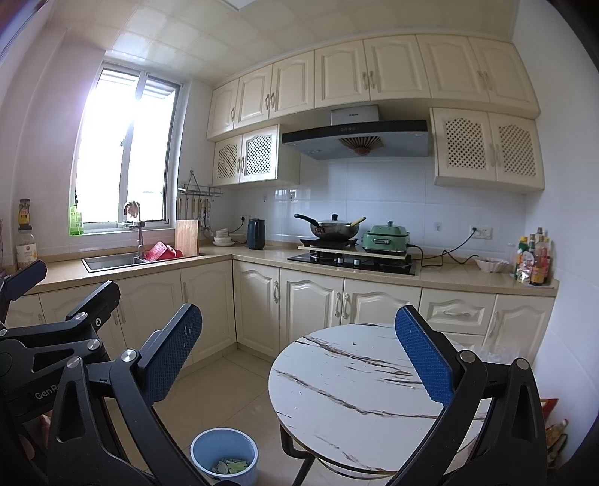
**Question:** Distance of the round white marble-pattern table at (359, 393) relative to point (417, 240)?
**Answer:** 133cm.

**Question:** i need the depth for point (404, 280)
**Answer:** 101cm.

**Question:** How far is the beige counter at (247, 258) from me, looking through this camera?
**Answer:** 150cm.

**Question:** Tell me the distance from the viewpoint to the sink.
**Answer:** 109cm.

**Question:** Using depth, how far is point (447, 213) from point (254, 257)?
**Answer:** 136cm.

